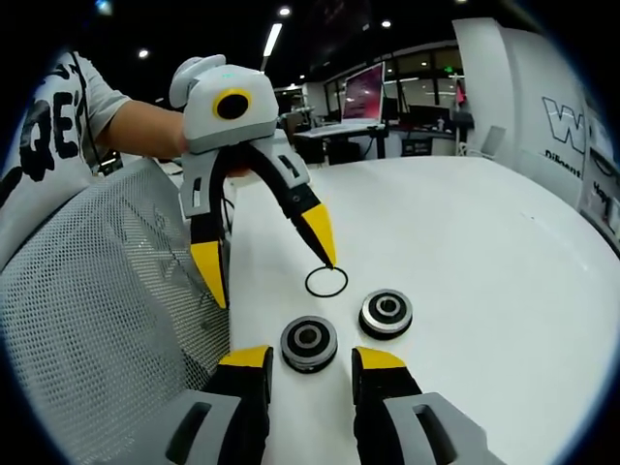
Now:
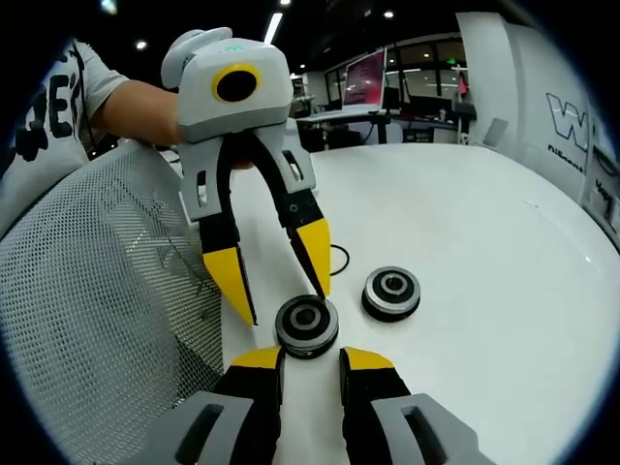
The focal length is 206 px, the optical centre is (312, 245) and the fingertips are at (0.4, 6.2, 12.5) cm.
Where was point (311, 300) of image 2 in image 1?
[312, 321]
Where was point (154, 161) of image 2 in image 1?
[159, 180]
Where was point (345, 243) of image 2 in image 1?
[344, 265]
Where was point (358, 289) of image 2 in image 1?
[356, 309]
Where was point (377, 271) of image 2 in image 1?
[372, 294]
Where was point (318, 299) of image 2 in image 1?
[318, 320]
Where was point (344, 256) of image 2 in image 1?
[342, 277]
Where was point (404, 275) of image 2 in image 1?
[397, 297]
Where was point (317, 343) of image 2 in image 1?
[319, 359]
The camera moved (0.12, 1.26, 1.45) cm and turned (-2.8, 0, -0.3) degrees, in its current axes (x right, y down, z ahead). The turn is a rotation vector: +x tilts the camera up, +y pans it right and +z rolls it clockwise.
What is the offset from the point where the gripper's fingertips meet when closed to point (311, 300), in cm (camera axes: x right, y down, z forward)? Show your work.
Match in image 1: (312, 321)
Lens distortion: too large to triangulate
Depth ≈ 13.6 cm
Right of the camera = (x - centre x) * depth / focal length = (311 - 312) * 13.6 / 206 = -0.1 cm
Down from the camera = (y - centre y) * depth / focal length = (300 - 245) * 13.6 / 206 = 3.6 cm
From the fingertips = (right, down, depth) - fingertips = (-0.1, 3.6, 13.6) - (0.4, 6.2, 12.5) = (-0.5, -2.6, 1.1) cm
Would the fingertips close on that exact spot? no
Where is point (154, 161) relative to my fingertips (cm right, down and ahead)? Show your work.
Match in image 1: (159, 180)
Lens distortion: too large to triangulate
Depth ≈ 18.3 cm
Right of the camera ≈ -19.6 cm
Down from the camera ≈ -10.5 cm
From the fingertips = (right, down, depth) - fingertips = (-19.6, -10.5, 18.3) - (0.4, 6.2, 12.5) = (-20.0, -16.7, 5.8) cm
Would the fingertips close on that exact spot? no
